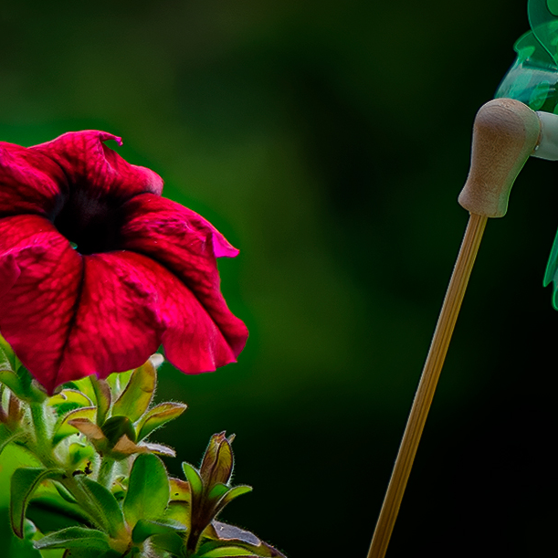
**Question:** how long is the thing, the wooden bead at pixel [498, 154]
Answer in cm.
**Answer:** about 2.7 cm

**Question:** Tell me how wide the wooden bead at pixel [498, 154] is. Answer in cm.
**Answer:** about 1.2 cm

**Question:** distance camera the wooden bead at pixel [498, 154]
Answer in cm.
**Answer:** about 25.6 cm

